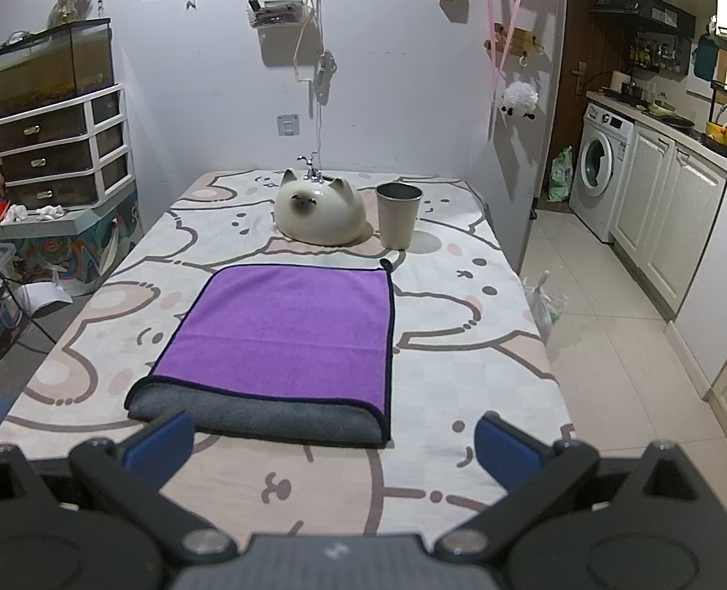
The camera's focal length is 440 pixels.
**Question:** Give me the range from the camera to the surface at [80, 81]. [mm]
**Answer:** ~798 mm

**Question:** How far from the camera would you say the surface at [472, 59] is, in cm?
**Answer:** ~93.6 cm

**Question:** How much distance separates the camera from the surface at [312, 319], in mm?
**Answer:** ~599 mm

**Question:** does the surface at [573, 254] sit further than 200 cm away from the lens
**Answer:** yes

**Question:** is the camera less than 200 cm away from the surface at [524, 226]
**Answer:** yes

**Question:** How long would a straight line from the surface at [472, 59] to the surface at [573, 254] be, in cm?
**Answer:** ~179.0 cm

